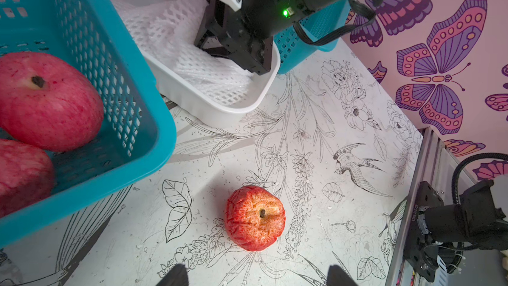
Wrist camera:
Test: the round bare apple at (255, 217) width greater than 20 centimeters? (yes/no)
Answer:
no
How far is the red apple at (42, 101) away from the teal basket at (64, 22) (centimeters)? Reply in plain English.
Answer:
About 11.3 centimeters.
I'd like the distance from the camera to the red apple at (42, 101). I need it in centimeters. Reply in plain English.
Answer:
Maybe 15.4 centimeters.
